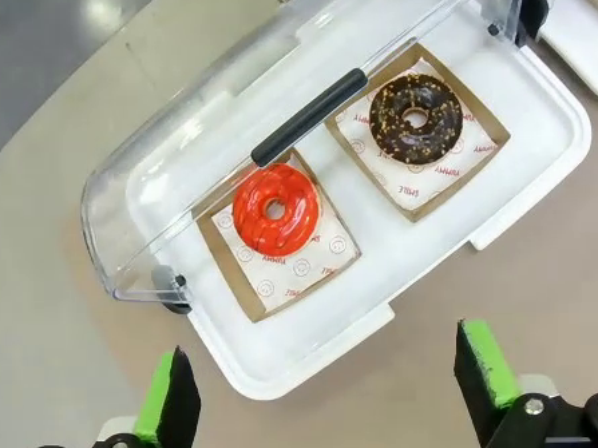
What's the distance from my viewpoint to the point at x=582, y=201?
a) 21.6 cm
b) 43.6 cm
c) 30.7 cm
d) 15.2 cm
b) 43.6 cm
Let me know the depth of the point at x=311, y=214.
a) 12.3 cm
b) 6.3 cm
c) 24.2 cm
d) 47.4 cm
d) 47.4 cm
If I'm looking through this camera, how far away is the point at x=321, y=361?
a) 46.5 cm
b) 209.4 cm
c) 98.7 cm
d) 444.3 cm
a) 46.5 cm
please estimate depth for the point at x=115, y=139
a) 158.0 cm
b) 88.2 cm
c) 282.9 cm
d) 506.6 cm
a) 158.0 cm
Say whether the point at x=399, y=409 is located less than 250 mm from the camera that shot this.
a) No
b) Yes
a) No
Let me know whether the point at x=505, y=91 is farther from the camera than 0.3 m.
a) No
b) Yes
b) Yes
